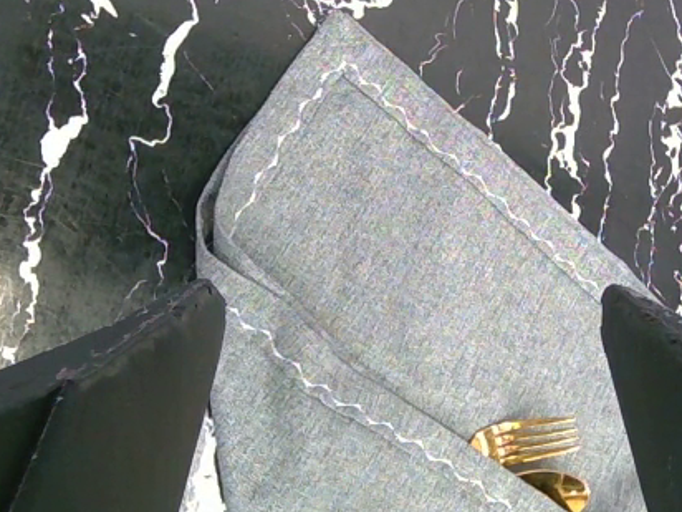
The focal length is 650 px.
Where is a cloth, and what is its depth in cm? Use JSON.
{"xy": [409, 289], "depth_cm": 37.5}
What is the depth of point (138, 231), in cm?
31.2
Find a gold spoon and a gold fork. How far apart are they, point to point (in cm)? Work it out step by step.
Gold spoon: at (563, 487), depth ≈ 39.6 cm
Gold fork: at (509, 443), depth ≈ 39.6 cm
Offset across the image ≈ 4.4 cm
Depth offset = 39.6 - 39.6 = 0.0 cm
Straight-line distance = √(offset across the image² + depth offset²) = √(4.4² + 0.0²) = 4.4 cm
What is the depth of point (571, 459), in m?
0.421
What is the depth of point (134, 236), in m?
0.311
